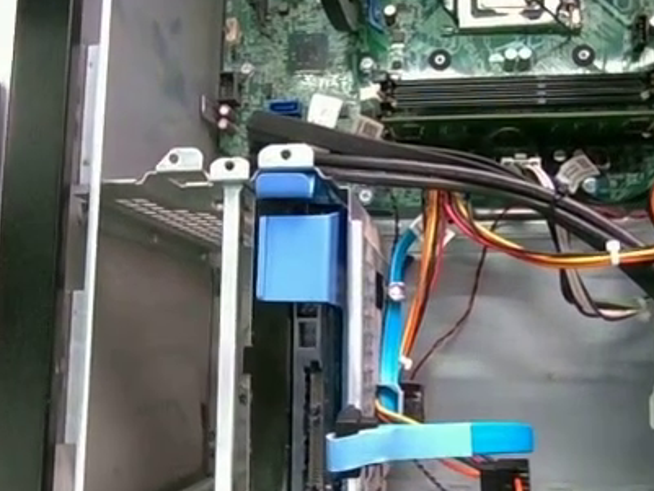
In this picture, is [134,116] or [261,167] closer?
[261,167]

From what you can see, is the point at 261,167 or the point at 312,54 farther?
the point at 312,54

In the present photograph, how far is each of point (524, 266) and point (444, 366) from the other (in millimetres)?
67

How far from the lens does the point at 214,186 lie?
0.222m

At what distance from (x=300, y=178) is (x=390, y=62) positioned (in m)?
0.177

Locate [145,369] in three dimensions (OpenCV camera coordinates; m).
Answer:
(-0.076, 0.053, 0.278)

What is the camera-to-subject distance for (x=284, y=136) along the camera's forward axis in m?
0.279

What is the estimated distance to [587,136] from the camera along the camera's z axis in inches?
12.14

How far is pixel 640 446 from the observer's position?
306 mm

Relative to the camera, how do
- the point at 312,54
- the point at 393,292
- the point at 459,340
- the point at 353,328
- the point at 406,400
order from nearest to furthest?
the point at 353,328 → the point at 393,292 → the point at 406,400 → the point at 459,340 → the point at 312,54

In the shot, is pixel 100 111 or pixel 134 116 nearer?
pixel 100 111

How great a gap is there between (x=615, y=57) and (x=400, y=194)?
0.132 meters

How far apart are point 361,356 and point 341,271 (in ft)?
0.090

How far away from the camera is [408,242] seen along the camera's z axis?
11.12 inches

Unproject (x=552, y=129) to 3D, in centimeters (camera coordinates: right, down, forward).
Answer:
(10.7, -5.5, 30.1)

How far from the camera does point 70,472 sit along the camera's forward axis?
189 millimetres

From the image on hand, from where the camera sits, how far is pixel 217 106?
35.5cm

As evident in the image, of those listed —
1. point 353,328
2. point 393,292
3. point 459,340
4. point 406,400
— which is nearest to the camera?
point 353,328

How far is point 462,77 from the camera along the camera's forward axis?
1.091 ft

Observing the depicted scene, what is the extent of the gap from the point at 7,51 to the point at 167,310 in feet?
0.726

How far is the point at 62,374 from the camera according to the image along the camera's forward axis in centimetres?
19.2

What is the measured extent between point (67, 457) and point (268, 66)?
0.237 m

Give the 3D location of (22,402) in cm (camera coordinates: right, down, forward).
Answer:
(-8.5, 4.4, 18.8)
